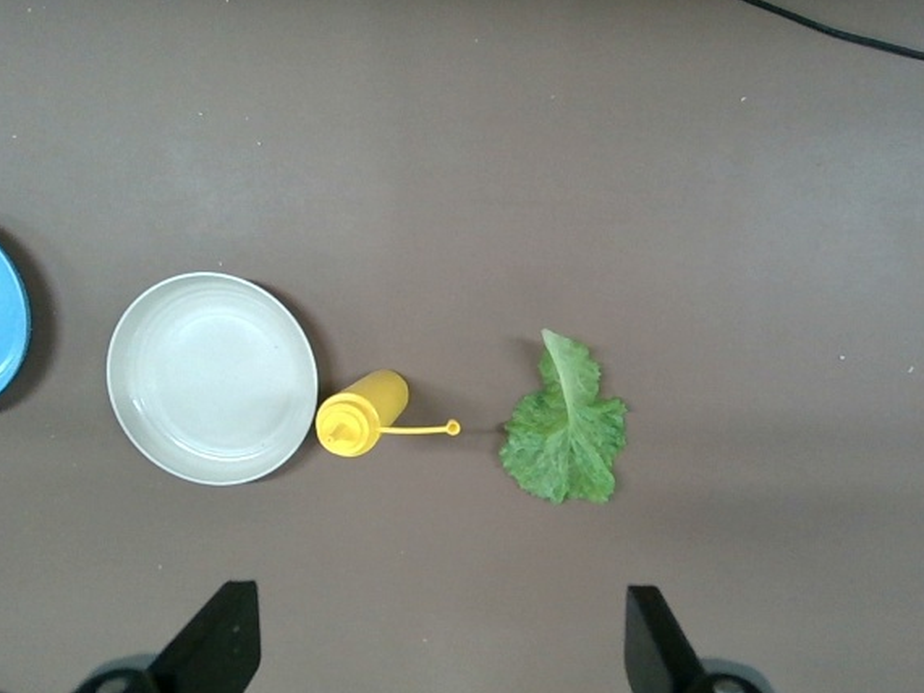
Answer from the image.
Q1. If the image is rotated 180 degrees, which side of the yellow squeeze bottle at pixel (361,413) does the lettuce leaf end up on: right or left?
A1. left

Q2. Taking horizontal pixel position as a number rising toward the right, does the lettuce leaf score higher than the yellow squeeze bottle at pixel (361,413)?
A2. yes

